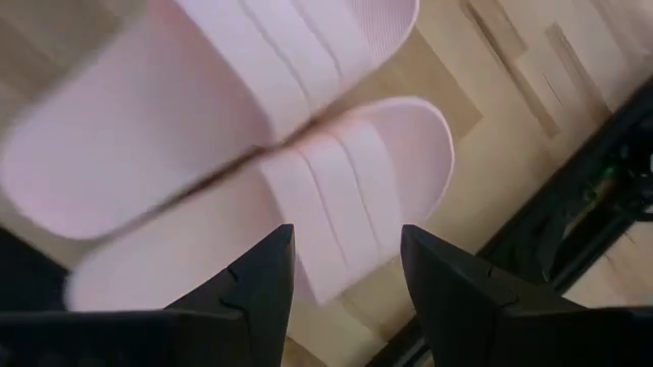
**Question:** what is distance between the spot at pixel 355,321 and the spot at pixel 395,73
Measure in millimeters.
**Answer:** 194 millimeters

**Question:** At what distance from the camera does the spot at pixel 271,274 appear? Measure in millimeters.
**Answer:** 71 millimeters

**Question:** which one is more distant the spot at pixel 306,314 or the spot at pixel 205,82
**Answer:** the spot at pixel 306,314

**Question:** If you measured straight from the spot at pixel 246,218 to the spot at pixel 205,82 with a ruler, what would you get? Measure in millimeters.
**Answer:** 87 millimeters

